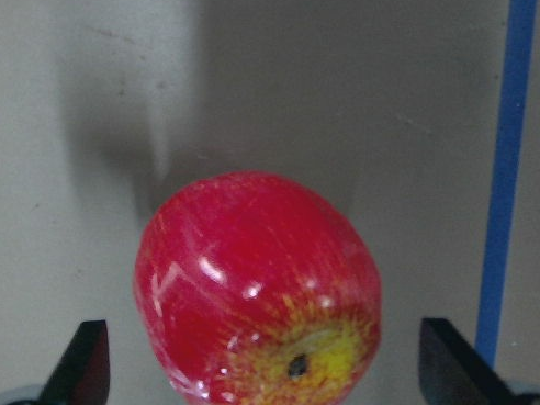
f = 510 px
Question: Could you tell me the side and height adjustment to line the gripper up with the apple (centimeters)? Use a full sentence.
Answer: The in-plane displacement between the gripper axis and the apple amounts to 0.4 centimeters to the left and 2.1 centimeters up.

